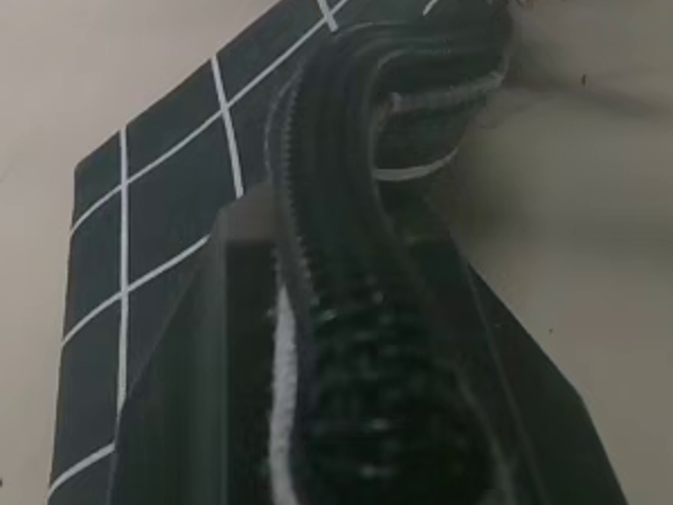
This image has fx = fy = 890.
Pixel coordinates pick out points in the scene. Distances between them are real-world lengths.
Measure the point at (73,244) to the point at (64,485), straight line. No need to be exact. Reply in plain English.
In the real scene, the point at (73,244) and the point at (64,485) are separated by 8 centimetres, point to point.
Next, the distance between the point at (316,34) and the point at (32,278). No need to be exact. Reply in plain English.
The point at (316,34) and the point at (32,278) are 11 centimetres apart.
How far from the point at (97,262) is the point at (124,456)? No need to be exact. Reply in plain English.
The direct distance between the point at (124,456) and the point at (97,262) works out to 15 centimetres.
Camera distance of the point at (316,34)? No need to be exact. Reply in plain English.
The point at (316,34) has a depth from the camera of 20 centimetres.
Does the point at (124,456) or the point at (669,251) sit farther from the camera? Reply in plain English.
Of the point at (124,456) and the point at (669,251), the more remote from the camera is the point at (669,251).
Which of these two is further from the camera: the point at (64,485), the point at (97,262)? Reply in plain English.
Depth comparison of the point at (64,485) and the point at (97,262): the farther is the point at (97,262).
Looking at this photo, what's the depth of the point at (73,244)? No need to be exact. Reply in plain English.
The depth of the point at (73,244) is 24 centimetres.
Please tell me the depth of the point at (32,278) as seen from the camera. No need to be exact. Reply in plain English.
From the viewpoint of this photo, the point at (32,278) is 24 centimetres away.
